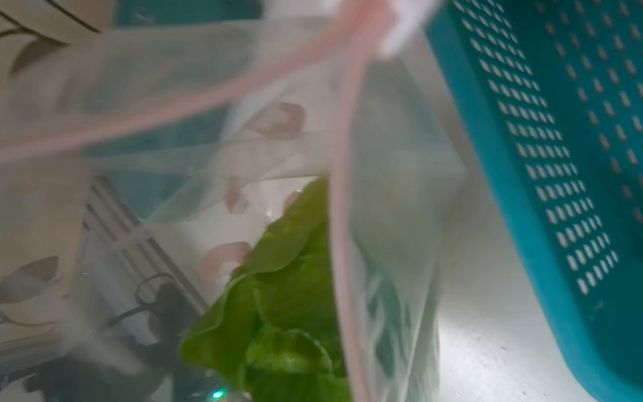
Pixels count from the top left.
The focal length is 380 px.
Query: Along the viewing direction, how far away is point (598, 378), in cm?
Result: 13.0 centimetres
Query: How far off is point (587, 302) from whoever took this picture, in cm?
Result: 14.6 centimetres
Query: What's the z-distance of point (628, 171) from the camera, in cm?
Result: 20.9 centimetres
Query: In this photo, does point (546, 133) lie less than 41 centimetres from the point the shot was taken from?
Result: yes
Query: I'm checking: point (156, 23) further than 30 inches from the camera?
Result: no
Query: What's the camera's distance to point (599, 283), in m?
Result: 0.163 metres
